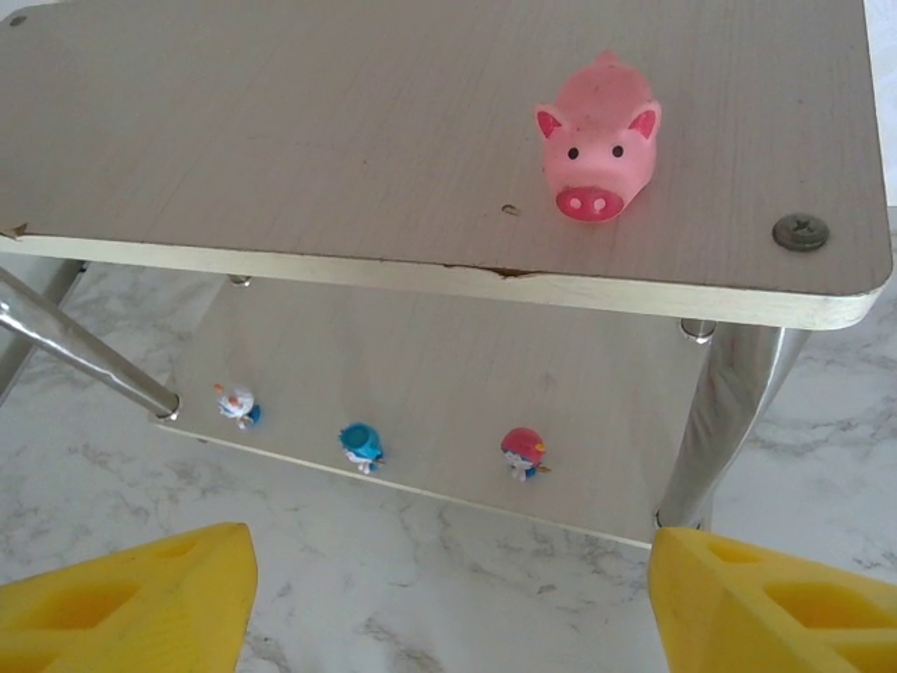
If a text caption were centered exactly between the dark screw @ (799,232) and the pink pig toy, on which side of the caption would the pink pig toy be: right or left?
left
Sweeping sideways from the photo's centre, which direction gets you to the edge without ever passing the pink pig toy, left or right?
left
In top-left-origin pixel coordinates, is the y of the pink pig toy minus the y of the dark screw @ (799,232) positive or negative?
negative
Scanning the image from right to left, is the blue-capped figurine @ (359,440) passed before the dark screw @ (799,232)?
no
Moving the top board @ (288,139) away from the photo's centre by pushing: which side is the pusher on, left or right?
right
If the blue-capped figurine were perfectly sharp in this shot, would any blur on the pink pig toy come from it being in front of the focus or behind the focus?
in front of the focus
